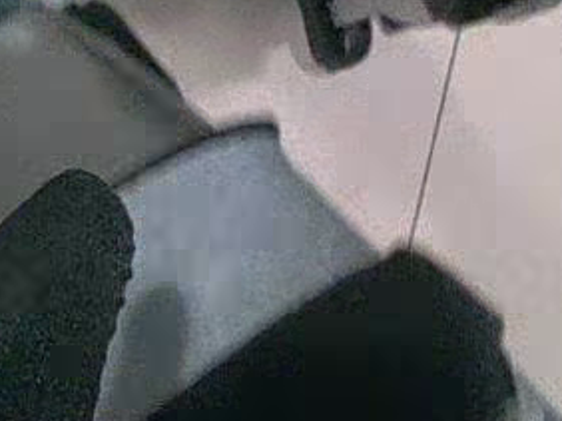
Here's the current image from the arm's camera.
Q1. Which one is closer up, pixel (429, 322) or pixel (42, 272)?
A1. Pixel (42, 272).

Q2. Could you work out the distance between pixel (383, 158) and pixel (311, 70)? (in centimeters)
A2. 10.8 cm.

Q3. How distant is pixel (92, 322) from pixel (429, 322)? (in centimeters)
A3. 7.2 cm.

